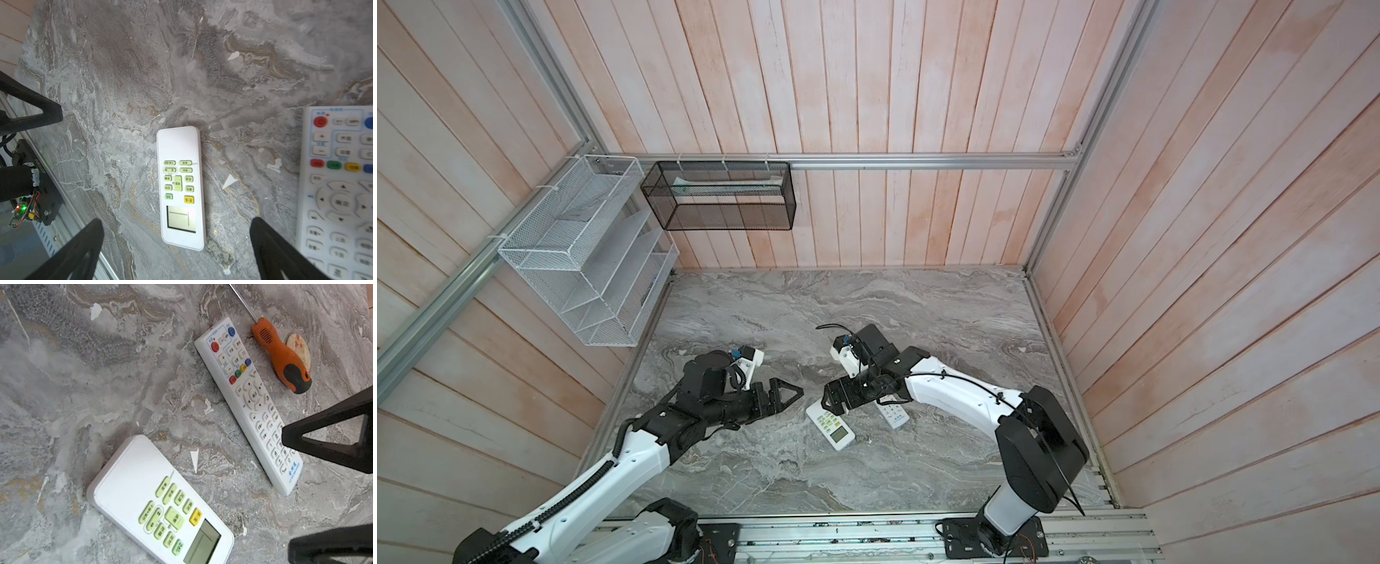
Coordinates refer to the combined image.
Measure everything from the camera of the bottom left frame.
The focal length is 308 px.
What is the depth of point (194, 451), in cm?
27.2
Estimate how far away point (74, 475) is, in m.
0.197
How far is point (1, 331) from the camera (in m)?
0.175
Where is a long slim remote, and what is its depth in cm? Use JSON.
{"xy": [250, 404], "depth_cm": 30.2}
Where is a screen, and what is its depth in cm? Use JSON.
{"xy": [203, 549], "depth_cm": 25.2}
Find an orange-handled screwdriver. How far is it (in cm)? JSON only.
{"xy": [281, 356], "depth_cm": 35.4}
